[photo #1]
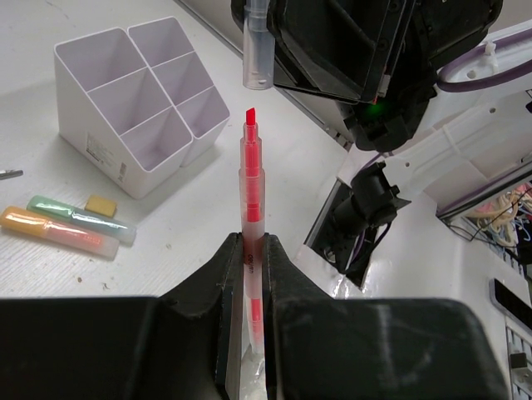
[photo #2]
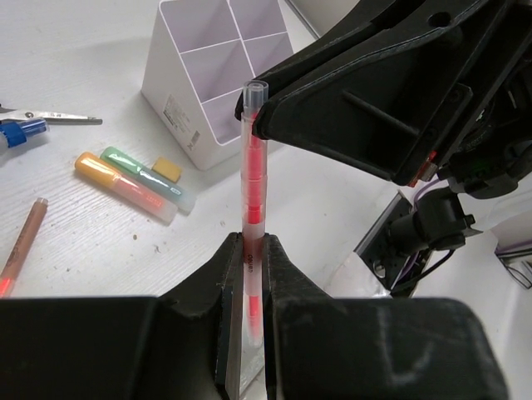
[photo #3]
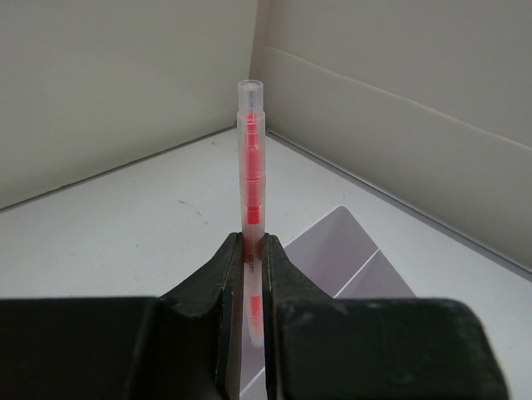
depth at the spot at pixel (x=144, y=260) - 37.1 centimeters
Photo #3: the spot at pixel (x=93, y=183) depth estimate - 45.8 centimeters
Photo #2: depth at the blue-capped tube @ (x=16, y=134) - 31.5 centimeters
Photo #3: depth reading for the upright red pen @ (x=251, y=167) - 11.7 centimeters
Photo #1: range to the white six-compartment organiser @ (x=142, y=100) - 43.9 centimeters
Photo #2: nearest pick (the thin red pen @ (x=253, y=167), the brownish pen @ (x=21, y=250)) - The thin red pen
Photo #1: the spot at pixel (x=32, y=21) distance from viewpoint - 50.0 centimeters
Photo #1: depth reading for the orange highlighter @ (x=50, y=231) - 35.2 centimeters
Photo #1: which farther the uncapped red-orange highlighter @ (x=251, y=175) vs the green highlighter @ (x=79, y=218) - The green highlighter
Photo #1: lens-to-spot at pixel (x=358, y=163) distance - 74.9 centimeters
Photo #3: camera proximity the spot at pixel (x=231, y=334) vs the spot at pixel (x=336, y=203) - The spot at pixel (x=231, y=334)
